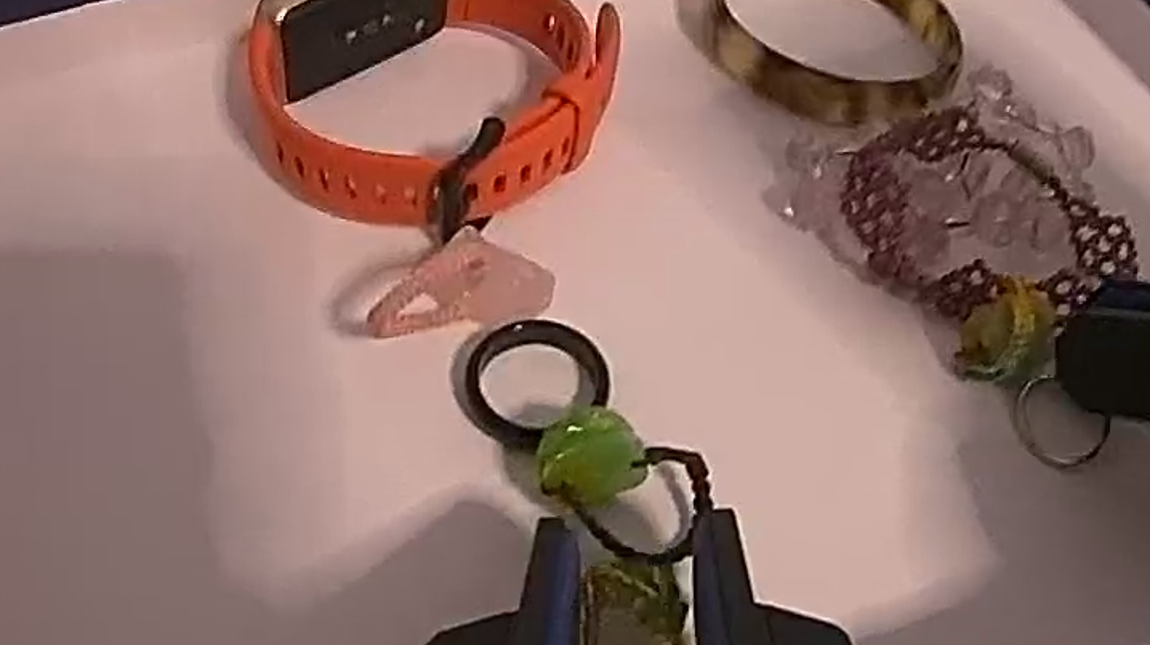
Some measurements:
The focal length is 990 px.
1. I'm about to grab the green bead at (585, 456). How wide is it?
Approx. 1.5cm.
2. Could you estimate how far the orange watch is from the camera?
Approx. 18.3cm.
3. How far away does the green bead at (585, 456) sit from the point where this was shot?
Approx. 13.5cm.
